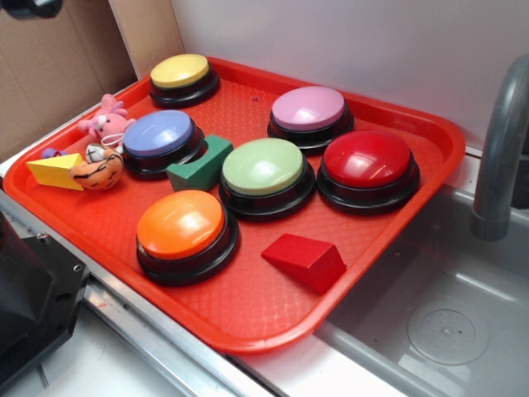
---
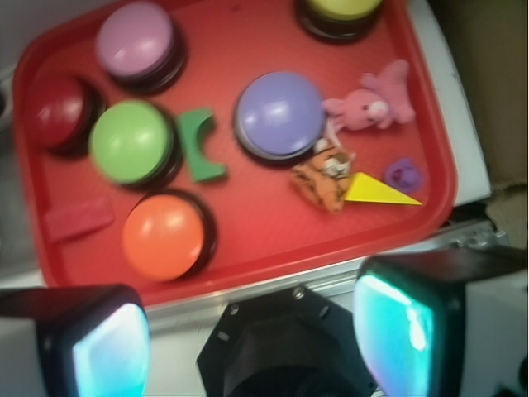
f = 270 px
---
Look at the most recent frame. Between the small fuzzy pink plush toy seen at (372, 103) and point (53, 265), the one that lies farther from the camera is point (53, 265).
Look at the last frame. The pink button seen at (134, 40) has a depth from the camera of 24.0 centimeters.
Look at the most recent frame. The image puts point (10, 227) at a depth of 28.2 centimeters.
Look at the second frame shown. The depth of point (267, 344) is 20.5 centimeters.
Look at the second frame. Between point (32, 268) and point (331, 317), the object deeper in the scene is point (32, 268).
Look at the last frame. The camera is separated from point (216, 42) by 26.7 centimeters.
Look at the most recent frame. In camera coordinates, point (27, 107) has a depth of 25.0 centimeters.
